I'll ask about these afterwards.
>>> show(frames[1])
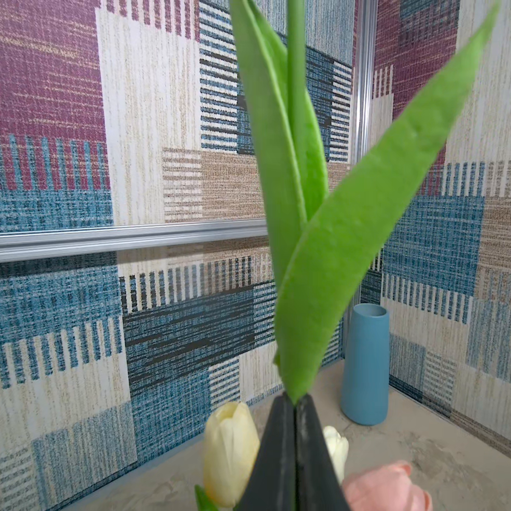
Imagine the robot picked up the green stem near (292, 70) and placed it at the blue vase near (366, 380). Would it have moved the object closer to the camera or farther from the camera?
Farther

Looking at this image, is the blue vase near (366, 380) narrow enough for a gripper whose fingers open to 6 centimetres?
No

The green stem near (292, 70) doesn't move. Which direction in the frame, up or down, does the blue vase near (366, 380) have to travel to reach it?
Up

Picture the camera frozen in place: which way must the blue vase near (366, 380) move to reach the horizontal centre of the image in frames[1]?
Left

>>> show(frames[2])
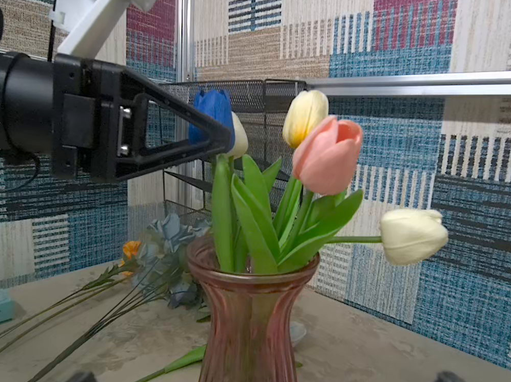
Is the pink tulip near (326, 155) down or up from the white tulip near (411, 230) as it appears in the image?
Up

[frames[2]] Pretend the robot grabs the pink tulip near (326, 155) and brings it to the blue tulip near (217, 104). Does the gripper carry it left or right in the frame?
Left

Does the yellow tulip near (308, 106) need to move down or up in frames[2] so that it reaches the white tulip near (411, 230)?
Down

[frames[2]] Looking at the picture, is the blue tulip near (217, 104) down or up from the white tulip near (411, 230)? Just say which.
Up

